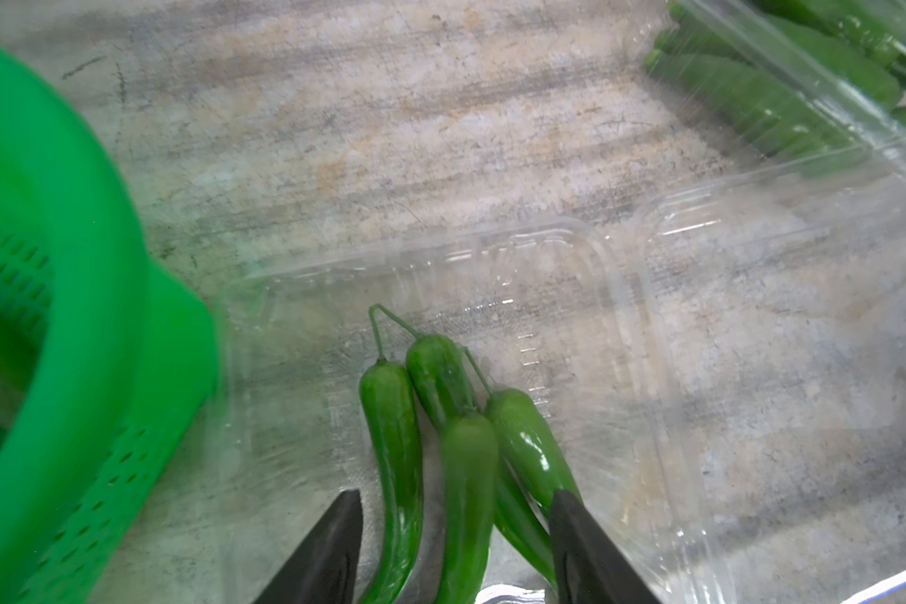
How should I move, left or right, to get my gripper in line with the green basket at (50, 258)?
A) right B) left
B
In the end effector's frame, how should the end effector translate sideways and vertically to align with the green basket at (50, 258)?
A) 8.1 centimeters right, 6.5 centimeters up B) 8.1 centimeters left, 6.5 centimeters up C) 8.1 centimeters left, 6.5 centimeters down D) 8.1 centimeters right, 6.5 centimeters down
B
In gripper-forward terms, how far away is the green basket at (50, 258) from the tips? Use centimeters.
0.6 centimeters
